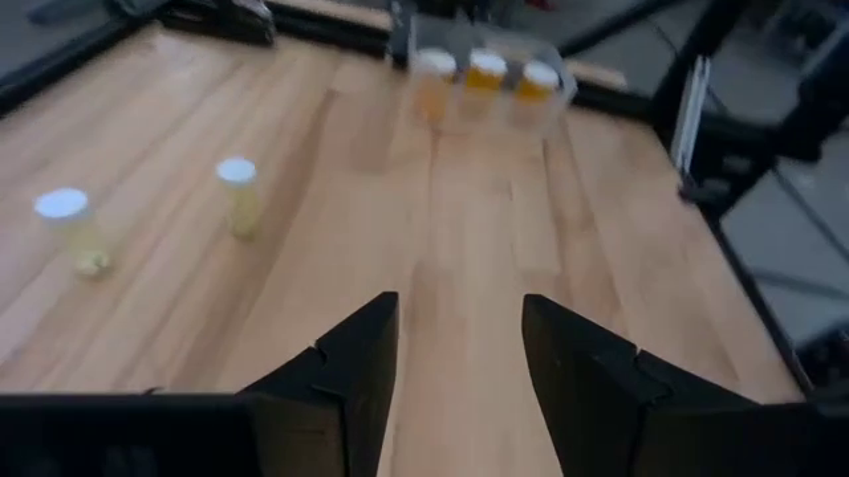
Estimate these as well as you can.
sideways move to the bottle at [63, 204] ... left: 9.0 inches
gripper advance to level with the bottle at [63, 204] ... 5.9 inches
